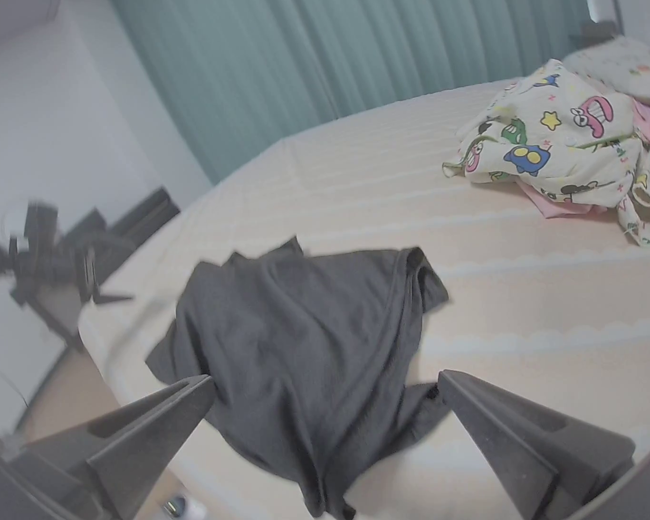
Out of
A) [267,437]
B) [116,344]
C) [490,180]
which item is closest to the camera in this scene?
[267,437]

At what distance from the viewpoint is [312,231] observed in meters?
0.377

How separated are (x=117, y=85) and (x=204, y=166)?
1219 millimetres

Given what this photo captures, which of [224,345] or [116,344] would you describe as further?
[116,344]

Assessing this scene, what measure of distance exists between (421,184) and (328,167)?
0.997 feet

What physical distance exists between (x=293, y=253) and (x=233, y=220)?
0.344 meters

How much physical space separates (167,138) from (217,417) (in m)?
2.712

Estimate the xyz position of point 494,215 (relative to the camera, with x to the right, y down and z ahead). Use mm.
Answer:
(190, -49, 242)

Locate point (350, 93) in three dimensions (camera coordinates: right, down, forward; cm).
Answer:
(17.0, -108.2, 141.2)

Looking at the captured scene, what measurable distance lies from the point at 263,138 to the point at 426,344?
2115mm

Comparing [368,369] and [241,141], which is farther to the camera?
[241,141]

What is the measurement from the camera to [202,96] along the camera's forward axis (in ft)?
5.774

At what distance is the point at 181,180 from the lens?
220.0 centimetres

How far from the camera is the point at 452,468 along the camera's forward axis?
106mm

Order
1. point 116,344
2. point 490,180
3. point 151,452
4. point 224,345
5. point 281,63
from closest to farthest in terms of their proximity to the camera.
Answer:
point 151,452
point 224,345
point 490,180
point 116,344
point 281,63

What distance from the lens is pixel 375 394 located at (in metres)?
0.145

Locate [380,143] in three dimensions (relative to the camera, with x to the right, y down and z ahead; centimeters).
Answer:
(14.7, -30.6, 60.4)

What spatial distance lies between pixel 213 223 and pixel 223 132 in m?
1.808

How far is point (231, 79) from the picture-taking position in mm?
1585

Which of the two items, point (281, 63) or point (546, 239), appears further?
point (281, 63)

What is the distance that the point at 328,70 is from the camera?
134.7 cm

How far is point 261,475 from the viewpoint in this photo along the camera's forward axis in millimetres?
141

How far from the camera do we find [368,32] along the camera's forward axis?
1.100m
